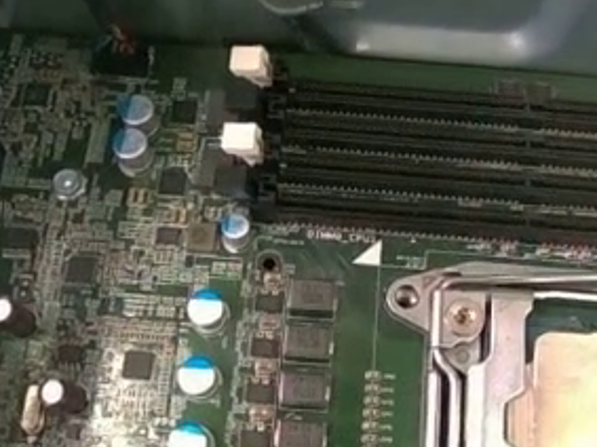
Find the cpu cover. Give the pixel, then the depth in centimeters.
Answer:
(473, 393), 18.0 centimeters

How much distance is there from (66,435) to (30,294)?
33 millimetres

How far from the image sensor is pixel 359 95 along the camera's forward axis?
0.208 m

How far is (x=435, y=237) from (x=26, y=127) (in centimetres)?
10.3

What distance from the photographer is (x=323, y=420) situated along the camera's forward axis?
18.3 centimetres

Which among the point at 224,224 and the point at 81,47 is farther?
the point at 81,47

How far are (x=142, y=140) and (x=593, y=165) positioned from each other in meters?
0.109

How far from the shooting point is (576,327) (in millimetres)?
185

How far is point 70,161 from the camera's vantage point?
0.675ft

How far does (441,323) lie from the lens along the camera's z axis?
185mm

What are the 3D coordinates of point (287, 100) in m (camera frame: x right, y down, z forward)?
(-0.002, -0.030, 0.204)

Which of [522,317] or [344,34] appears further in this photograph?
[344,34]

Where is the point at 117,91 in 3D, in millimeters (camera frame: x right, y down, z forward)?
(-45, -33, 212)

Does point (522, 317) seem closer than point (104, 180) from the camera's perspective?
Yes

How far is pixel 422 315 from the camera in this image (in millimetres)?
190

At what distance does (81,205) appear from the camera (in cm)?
20.2

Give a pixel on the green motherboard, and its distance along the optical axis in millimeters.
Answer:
[106,393], 187 millimeters

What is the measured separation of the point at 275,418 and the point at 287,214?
1.82 inches

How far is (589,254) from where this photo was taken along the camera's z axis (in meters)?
0.195
